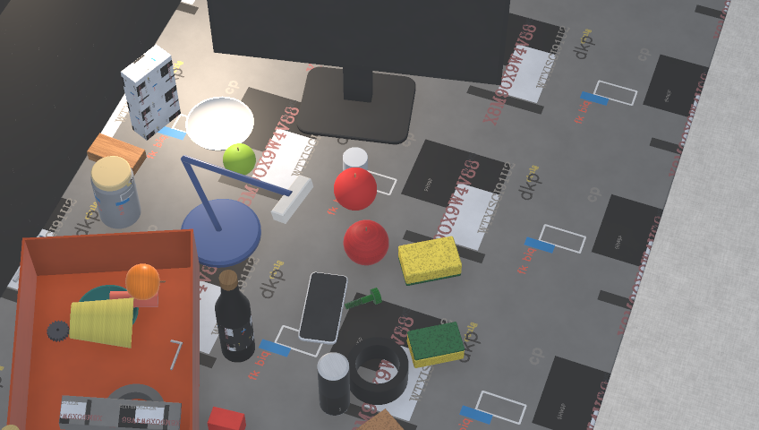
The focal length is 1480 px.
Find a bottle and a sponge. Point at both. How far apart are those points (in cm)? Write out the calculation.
Bottle: pixel (234, 320), depth ~ 249.5 cm
Sponge: pixel (435, 345), depth ~ 259.2 cm
Difference in the image plane ~ 34.6 cm
Depth difference = 259.2 - 249.5 = 9.7 cm
Distance = sqrt(difference in the image plane**2 + depth difference**2) = sqrt(34.6**2 + 9.7**2) = 35.9 cm
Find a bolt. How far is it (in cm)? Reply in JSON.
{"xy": [366, 299], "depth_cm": 266.3}
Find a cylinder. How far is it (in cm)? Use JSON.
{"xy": [354, 159], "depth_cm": 282.2}
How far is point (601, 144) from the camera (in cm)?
289.1
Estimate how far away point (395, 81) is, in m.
2.967
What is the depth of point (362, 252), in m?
2.673
